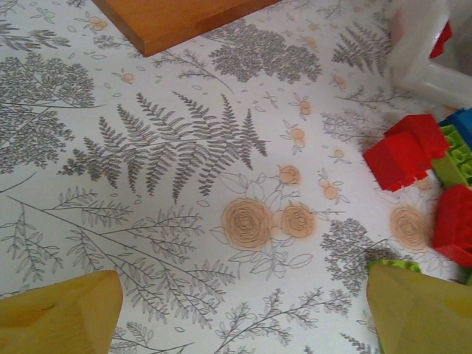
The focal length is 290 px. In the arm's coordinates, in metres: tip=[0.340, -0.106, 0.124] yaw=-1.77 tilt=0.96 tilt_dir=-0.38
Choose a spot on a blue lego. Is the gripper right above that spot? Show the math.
Blue lego: pixel (461, 119)
Going straight down, the gripper lands at: (202, 305)
Gap right in the image ≈ 0.242 m
Gap up in the image ≈ 0.167 m
Image right, in the arm's axes = (cos(yaw), sin(yaw)) = (cos(-1.77), sin(-1.77)) = (-0.198, -0.980)
Image up, in the arm's axes = (-sin(yaw), cos(yaw)) = (0.980, -0.198)
Move = gap right × image right + gap up × image up = 0.242 × (-0.198, -0.980) + 0.167 × (0.980, -0.198) = (0.116, -0.270) m
Goal = tip + move = (0.340, -0.106) + (0.116, -0.270) = (0.456, -0.376) m
Length of the move = √(0.116² + (-0.270)²) = 0.294 m
Lined up (within 0.02 m)? 0.294 ≥ 0.02, so no
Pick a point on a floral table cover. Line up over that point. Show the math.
Floral table cover: pixel (199, 169)
Going straight down, the gripper lands at: (202, 305)
Gap right in the image ≈ -0.007 m
Gap up in the image ≈ 0.097 m
Image right, in the arm's axes = (cos(yaw), sin(yaw)) = (cos(-1.77), sin(-1.77)) = (-0.198, -0.980)
Image up, in the arm's axes = (-sin(yaw), cos(yaw)) = (0.980, -0.198)
Move = gap right × image right + gap up × image up = -0.007 × (-0.198, -0.980) + 0.097 × (0.980, -0.198) = (0.096, -0.012) m
Goal = tip + move = (0.340, -0.106) + (0.096, -0.012) = (0.436, -0.118) m
Length of the move = √(0.096² + (-0.012)²) = 0.097 m
Lined up before moving (within 0.02 m)? 0.097 ≥ 0.02, so no
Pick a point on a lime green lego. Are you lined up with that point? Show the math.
Lime green lego: pixel (453, 169)
Going straight down, the gripper lands at: (202, 305)
Gap right in the image ≈ 0.224 m
Gap up in the image ≈ 0.116 m
Image right, in the arm's axes = (cos(yaw), sin(yaw)) = (cos(-1.77), sin(-1.77)) = (-0.198, -0.980)
Image up, in the arm's axes = (-sin(yaw), cos(yaw)) = (0.980, -0.198)
Move = gap right × image right + gap up × image up = 0.224 × (-0.198, -0.980) + 0.116 × (0.980, -0.198) = (0.069, -0.242) m
Goal = tip + move = (0.340, -0.106) + (0.069, -0.242) = (0.409, -0.348) m
Length of the move = √(0.069² + (-0.242)²) = 0.252 m
Lined up (within 0.02 m)? 0.252 ≥ 0.02, so no
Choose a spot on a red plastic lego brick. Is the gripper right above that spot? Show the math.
Red plastic lego brick: pixel (423, 127)
Going straight down, the gripper lands at: (202, 305)
Gap right in the image ≈ 0.190 m
Gap up in the image ≈ 0.149 m
Image right, in the arm's axes = (cos(yaw), sin(yaw)) = (cos(-1.77), sin(-1.77)) = (-0.198, -0.980)
Image up, in the arm's axes = (-sin(yaw), cos(yaw)) = (0.980, -0.198)
Move = gap right × image right + gap up × image up = 0.190 × (-0.198, -0.980) + 0.149 × (0.980, -0.198) = (0.108, -0.216) m
Goal = tip + move = (0.340, -0.106) + (0.108, -0.216) = (0.448, -0.322) m
Length of the move = √(0.108² + (-0.216)²) = 0.241 m
Lined up (within 0.02 m)? 0.241 ≥ 0.02, so no
